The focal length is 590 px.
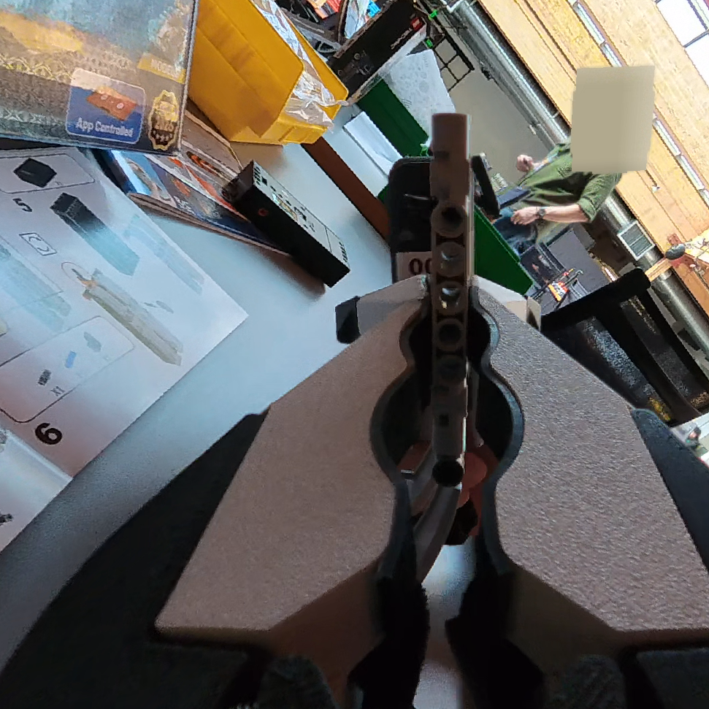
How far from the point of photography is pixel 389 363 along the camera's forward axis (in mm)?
107

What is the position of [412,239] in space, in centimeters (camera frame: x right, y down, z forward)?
(3.5, -6.2, 31.3)

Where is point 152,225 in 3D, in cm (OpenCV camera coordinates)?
(-10.6, -7.2, 35.4)

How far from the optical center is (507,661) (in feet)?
0.973

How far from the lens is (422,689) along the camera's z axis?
25.8cm

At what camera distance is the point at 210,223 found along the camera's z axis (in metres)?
0.416

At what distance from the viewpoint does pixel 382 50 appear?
1.291 meters

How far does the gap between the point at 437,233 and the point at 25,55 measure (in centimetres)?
20.0

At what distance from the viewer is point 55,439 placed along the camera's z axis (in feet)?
0.672

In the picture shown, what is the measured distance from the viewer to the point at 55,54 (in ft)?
0.832

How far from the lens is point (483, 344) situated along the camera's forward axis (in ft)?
0.388

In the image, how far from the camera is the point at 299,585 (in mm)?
71

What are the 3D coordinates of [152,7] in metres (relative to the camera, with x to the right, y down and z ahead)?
(-0.090, -0.164, 0.299)
